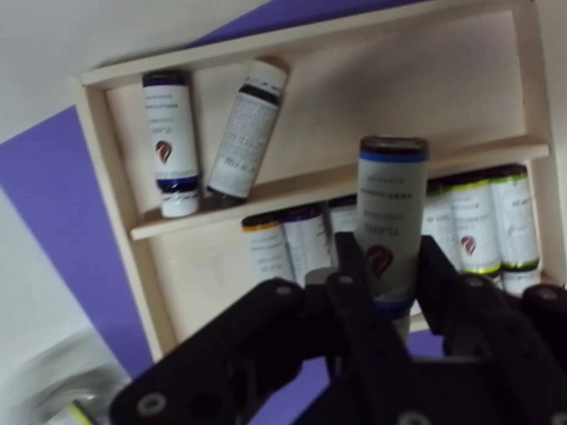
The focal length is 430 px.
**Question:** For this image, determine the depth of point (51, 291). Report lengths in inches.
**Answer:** It's about 11.1 inches away.

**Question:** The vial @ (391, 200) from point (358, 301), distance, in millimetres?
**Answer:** approx 47 millimetres

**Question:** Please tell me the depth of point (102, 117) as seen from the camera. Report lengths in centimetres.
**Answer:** Approximately 24.7 centimetres.

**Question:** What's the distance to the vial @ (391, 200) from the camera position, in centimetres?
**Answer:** Approximately 14.6 centimetres.

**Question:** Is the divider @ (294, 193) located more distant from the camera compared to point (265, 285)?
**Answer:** Yes

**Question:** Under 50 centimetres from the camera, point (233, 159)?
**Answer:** Yes

